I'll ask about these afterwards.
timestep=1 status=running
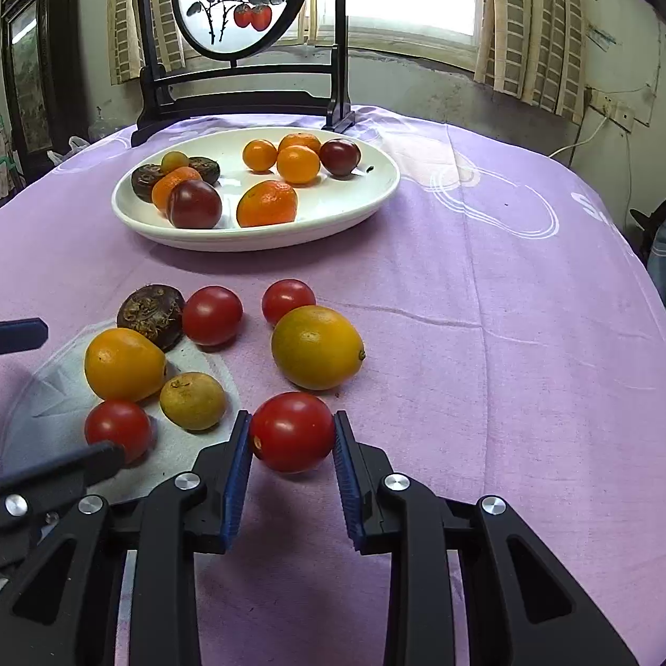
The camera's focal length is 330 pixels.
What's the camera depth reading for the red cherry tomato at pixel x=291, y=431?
About 0.102 m.

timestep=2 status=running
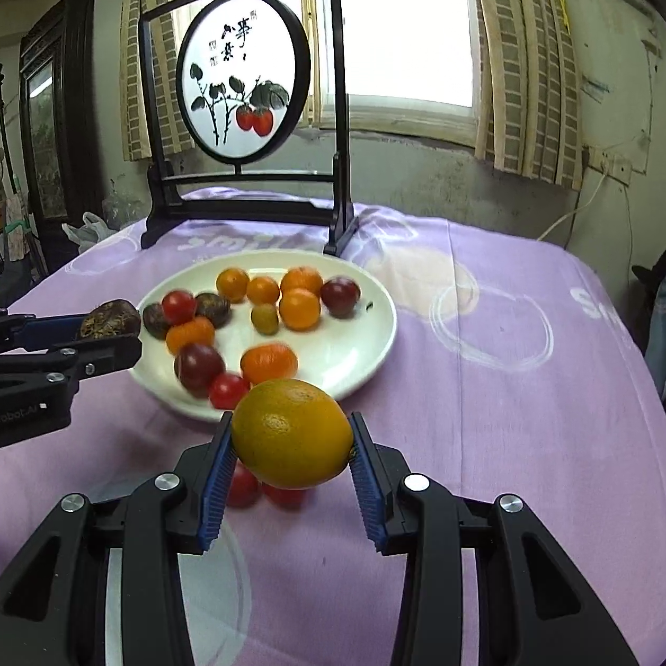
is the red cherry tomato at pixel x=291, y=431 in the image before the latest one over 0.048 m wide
No.

